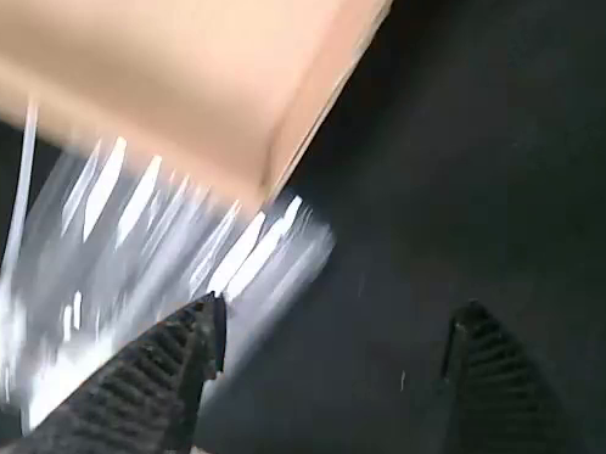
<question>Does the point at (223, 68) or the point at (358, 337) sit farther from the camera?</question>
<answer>the point at (358, 337)</answer>
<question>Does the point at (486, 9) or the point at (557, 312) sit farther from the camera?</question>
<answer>the point at (557, 312)</answer>
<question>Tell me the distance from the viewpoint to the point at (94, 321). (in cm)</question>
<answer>20.5 centimetres</answer>
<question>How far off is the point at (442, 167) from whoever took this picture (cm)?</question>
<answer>19.5 centimetres</answer>
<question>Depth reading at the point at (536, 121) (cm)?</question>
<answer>19.1 centimetres</answer>
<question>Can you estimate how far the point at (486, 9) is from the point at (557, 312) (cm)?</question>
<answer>11.7 centimetres</answer>
